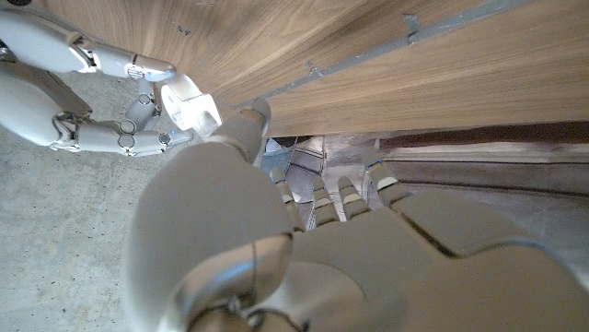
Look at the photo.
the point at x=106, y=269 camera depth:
70 cm.
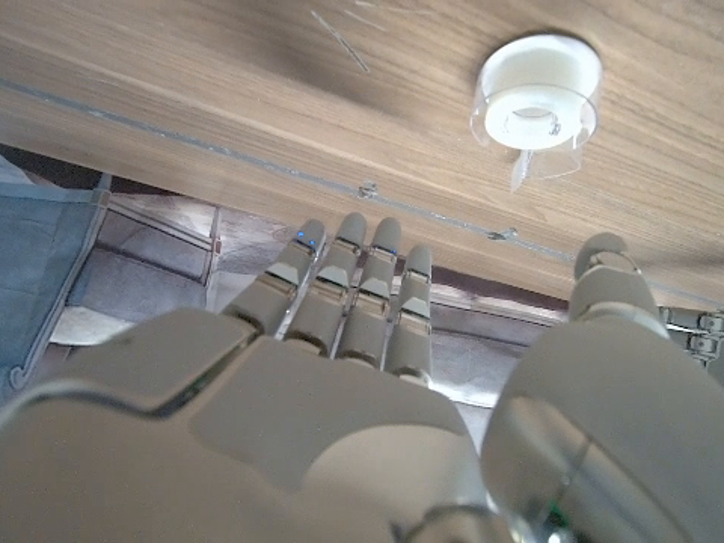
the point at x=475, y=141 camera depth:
22 cm.
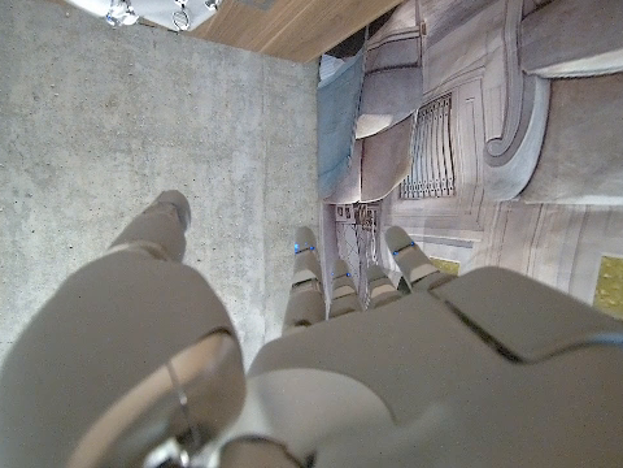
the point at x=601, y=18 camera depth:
40 cm.
